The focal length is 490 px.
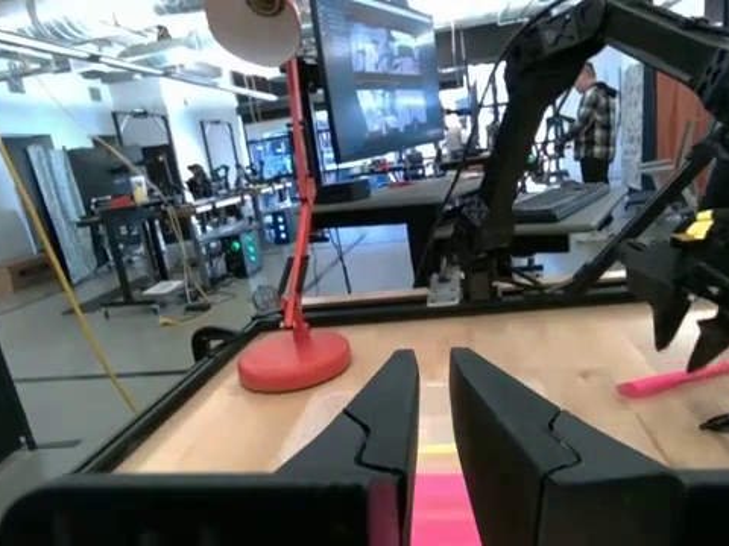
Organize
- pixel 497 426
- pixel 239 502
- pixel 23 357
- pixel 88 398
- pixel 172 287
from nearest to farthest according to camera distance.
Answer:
1. pixel 239 502
2. pixel 497 426
3. pixel 88 398
4. pixel 23 357
5. pixel 172 287

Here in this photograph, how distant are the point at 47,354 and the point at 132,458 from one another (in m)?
3.94

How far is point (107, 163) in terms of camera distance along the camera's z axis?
478.6 centimetres

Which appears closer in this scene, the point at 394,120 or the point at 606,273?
the point at 606,273

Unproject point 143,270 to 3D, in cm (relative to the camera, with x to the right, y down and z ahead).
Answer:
(-223.7, -2.2, 505.3)

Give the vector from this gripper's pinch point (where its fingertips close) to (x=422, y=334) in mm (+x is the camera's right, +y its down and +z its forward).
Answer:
(72, 70, 606)

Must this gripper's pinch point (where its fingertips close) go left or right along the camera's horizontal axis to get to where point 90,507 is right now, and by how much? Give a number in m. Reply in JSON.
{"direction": "left", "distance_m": 0.034}

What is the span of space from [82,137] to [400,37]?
487.3cm

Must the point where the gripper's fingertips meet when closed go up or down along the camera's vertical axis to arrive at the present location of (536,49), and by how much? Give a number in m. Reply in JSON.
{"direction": "up", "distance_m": 0.263}

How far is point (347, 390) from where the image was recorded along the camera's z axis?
0.57 meters

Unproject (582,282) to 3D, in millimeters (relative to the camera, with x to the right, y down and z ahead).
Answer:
(333, 15, 738)

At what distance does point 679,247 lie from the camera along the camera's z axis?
42.3 centimetres

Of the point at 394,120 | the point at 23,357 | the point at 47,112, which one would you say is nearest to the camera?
the point at 394,120

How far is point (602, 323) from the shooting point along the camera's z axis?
2.150ft

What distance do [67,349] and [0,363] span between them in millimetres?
1545

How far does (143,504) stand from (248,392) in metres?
0.60

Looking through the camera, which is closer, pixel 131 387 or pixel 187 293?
pixel 131 387

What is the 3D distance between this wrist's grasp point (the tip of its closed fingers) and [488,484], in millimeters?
35

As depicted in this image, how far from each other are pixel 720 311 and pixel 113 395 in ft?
10.28

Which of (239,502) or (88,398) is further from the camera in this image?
(88,398)

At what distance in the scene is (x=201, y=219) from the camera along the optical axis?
5.02m

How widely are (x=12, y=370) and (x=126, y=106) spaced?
3055mm

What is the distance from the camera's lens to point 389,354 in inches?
26.14

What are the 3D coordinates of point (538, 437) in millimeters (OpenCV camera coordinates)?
(23, 22, 65)

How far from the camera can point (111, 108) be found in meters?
5.30

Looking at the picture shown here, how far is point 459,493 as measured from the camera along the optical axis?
0.36 m

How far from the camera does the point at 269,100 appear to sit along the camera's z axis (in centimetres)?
534.1
